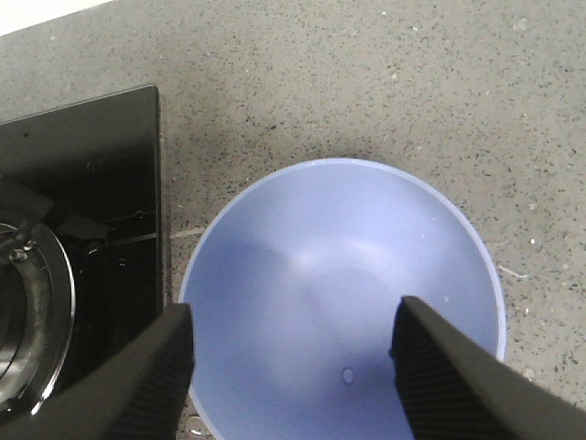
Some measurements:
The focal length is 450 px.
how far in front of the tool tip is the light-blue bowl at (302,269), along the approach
about 6.0 in

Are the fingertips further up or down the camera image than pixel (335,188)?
down

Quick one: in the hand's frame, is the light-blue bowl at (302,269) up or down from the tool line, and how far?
down 2.5 in

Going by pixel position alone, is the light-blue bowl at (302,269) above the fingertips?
yes

